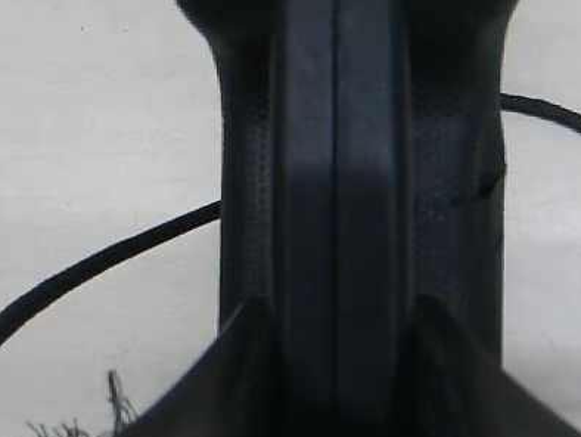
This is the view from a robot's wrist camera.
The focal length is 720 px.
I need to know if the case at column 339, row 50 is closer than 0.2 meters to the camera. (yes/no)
Yes.
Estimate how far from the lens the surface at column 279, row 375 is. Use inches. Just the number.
4.1
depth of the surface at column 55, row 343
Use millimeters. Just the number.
336
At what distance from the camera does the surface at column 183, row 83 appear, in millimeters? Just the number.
335
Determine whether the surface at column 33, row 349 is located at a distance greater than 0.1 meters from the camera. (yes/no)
Yes.
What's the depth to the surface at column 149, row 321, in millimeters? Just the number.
331
